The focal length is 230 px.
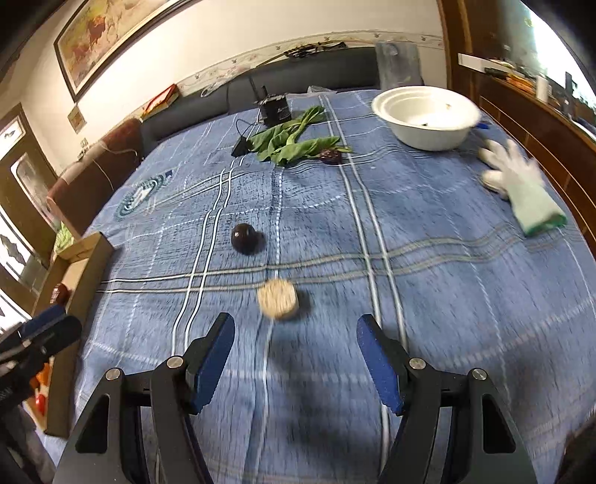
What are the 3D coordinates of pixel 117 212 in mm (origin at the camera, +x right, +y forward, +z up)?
(-374, 370, 94)

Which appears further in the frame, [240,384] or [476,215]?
[476,215]

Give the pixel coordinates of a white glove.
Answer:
(522, 182)

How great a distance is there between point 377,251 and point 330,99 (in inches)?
17.50

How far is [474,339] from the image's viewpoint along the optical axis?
0.343ft

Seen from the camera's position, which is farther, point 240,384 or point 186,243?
point 186,243

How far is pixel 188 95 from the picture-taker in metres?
1.138

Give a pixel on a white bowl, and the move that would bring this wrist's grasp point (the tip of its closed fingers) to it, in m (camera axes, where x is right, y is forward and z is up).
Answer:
(425, 115), offset (0.195, 0.124, 0.249)

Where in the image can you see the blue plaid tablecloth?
(428, 279)

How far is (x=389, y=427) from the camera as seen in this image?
91 millimetres

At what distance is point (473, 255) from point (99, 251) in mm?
432

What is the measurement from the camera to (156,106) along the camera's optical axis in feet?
3.660

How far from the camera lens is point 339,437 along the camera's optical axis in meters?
0.095

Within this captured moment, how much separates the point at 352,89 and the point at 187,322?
123.3cm

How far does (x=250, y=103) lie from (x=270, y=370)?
1306 mm

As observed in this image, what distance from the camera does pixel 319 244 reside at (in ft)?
0.598

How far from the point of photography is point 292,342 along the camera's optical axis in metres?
0.139

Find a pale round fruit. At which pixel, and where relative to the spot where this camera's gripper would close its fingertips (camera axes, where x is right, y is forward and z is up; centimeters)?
[277, 298], offset (-1.2, 1.7, 1.0)

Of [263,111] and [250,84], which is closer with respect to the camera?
[263,111]

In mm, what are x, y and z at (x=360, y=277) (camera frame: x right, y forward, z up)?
(47, 156, -15)

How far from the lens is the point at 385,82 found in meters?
0.298
